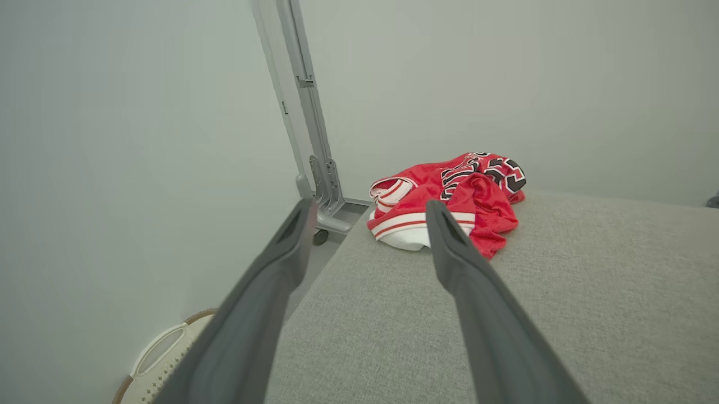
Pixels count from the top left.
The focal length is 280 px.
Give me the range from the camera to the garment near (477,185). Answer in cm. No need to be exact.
36 cm.
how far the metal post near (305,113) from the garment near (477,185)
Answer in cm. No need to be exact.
That's roughly 61 cm.
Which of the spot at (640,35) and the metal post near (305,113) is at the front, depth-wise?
the spot at (640,35)
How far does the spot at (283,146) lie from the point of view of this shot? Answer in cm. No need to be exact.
Roughly 76 cm.
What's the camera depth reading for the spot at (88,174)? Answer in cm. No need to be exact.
It's roughly 39 cm from the lens.
